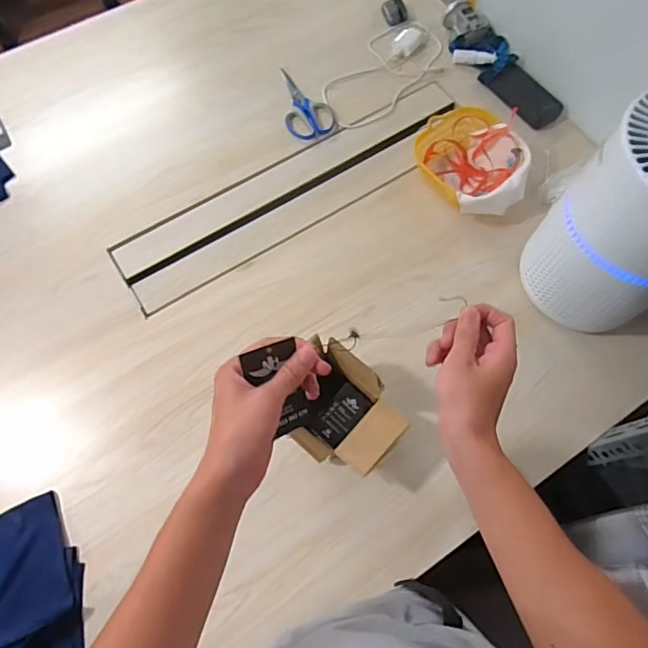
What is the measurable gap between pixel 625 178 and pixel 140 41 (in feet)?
2.929

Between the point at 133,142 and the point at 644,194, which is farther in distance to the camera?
the point at 133,142

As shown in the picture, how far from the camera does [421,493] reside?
0.688m

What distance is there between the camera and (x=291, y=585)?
2.067ft

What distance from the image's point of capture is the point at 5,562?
2.077 feet

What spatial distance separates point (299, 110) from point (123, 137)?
1.067 feet

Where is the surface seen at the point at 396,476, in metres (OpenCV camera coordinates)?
(0.101, 0.213, 0.698)

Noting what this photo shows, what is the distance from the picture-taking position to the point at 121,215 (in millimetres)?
842

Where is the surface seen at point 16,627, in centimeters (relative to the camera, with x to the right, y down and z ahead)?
(-36.4, 36.0, 58.9)

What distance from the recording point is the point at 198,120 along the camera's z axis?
0.910 meters

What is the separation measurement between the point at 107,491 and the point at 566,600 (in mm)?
582

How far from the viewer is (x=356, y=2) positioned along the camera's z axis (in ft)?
3.314

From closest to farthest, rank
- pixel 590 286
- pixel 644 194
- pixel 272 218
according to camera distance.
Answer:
pixel 644 194, pixel 590 286, pixel 272 218

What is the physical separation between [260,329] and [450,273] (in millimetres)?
317

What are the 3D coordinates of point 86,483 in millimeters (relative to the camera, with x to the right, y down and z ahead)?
(-330, 222, 692)

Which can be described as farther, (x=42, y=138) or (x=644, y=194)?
(x=42, y=138)

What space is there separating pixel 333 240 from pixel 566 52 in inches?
21.12

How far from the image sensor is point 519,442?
0.803m

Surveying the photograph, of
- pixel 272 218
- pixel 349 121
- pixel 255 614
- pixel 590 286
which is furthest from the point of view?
pixel 349 121

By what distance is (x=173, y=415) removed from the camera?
0.738 m

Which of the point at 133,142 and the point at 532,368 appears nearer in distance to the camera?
the point at 532,368

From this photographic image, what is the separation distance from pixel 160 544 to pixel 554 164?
87.6 centimetres

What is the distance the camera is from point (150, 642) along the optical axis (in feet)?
1.094
